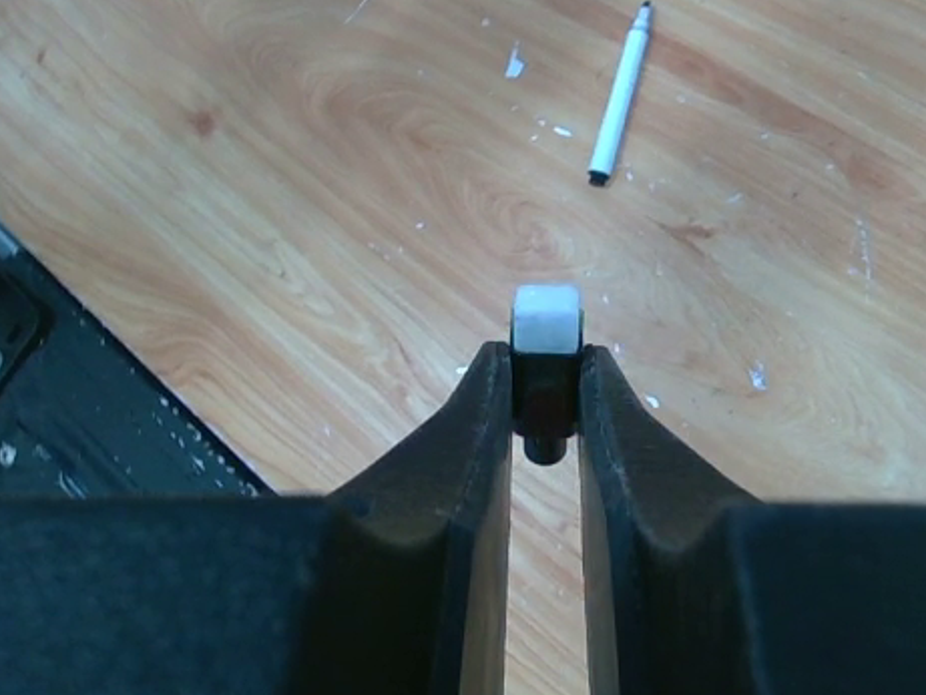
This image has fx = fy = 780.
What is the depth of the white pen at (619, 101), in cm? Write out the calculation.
True size ≈ 8.6 cm
Edge pixels: (596, 186), (648, 2)
Size in the image = sqrt((648 - 596)^2 + (186 - 2)^2) = 191 px
Depth = focal length * true size / size in the image = 780 * 8.6 / 191 = 35.1 cm
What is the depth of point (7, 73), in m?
0.458
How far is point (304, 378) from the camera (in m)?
0.365
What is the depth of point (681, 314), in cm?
32.3
